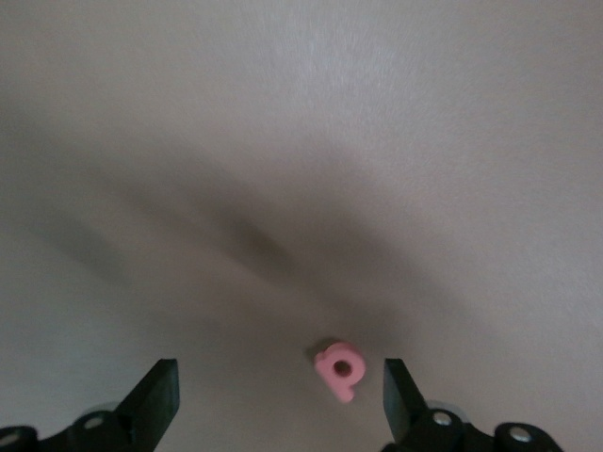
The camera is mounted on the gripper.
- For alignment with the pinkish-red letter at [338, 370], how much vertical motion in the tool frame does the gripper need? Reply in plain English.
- In the gripper's frame, the pinkish-red letter at [338, 370]'s up/down displacement from the approach line is 2.3 centimeters down.
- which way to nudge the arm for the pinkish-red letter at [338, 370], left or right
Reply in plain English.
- Relative to the end effector, the pinkish-red letter at [338, 370] falls on the right.
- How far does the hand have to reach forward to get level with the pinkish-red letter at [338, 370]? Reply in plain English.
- The along-axis distance from the fingertips to the pinkish-red letter at [338, 370] works out to 4.5 centimeters.
